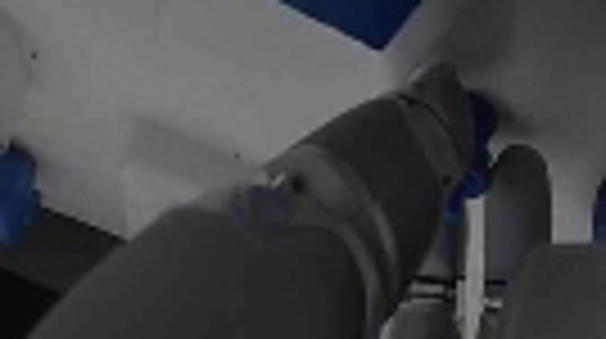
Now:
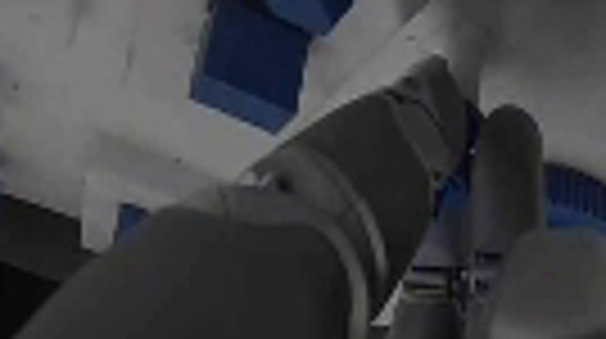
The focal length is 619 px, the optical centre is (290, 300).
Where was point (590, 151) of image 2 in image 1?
out of view
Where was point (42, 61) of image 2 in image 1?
[60, 11]
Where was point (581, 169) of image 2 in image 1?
out of view
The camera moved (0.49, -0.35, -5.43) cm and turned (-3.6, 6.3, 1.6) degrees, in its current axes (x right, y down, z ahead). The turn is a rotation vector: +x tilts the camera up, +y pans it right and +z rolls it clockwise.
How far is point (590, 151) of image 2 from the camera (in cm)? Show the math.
Match in image 1: out of view, so can't triangulate
Depth by eye ≈ 15.4 cm
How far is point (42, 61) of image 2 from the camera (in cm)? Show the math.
Match in image 1: (60, 11)
Lens distortion: too large to triangulate
Depth by eye ≈ 19.2 cm
